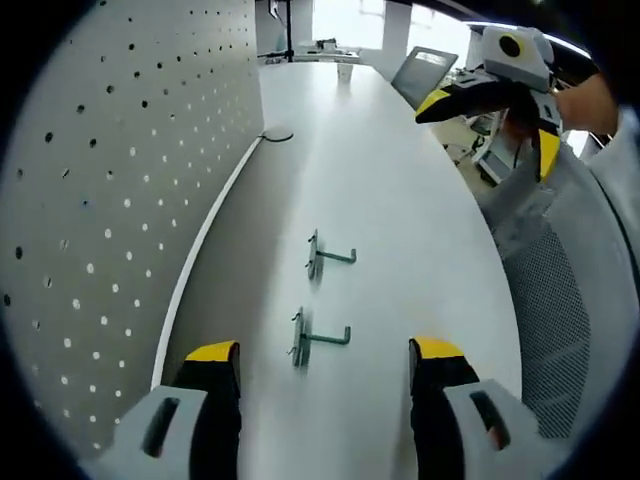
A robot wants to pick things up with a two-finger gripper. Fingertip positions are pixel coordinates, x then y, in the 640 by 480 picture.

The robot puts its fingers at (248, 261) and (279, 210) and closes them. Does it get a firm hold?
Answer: No

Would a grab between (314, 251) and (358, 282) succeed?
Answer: No

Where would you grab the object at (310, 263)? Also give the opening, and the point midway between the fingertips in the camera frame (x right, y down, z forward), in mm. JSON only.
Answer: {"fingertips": [[295, 258], [328, 261]], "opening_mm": 30, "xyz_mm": [-9, 14, 188]}

